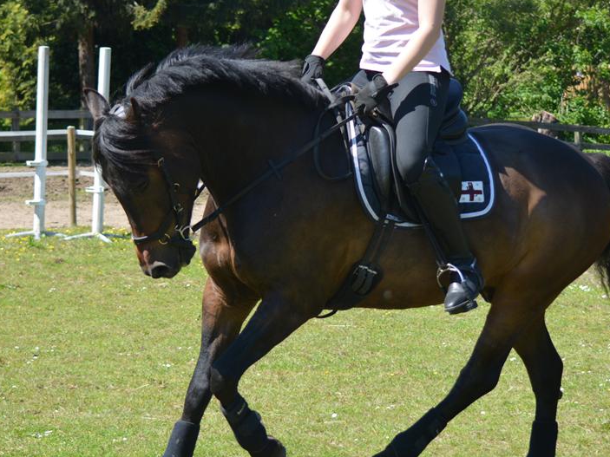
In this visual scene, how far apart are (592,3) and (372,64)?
30.0 m

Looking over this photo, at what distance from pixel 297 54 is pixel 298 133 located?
27428mm

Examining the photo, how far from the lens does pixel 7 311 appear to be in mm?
12107

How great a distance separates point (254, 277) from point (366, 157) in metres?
0.90

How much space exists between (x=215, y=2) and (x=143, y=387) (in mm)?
21826

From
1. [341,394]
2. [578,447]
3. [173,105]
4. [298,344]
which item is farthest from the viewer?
[298,344]

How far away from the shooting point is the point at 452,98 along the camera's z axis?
6.41 m

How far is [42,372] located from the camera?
941cm

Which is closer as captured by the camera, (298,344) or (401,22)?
(401,22)

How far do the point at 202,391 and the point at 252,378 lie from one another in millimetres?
3172

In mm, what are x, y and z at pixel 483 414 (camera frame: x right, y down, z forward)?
(1285, 1341, 8124)

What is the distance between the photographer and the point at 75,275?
13908mm

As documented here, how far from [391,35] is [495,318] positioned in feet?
5.79

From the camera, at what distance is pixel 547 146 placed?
6.90 metres

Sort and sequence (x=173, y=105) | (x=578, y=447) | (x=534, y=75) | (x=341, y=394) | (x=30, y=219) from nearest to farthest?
1. (x=173, y=105)
2. (x=578, y=447)
3. (x=341, y=394)
4. (x=30, y=219)
5. (x=534, y=75)

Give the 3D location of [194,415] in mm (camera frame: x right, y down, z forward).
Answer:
(-591, 1006, 6120)

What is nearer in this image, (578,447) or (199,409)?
(199,409)

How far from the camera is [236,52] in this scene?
6.29 m

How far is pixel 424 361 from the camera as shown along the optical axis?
986 centimetres

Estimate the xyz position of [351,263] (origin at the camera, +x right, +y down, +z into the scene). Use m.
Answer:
(0.26, 0.19, 6.18)

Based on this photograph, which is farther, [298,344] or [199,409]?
[298,344]

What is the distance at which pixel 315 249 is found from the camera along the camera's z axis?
5.97 meters

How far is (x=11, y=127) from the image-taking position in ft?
97.6
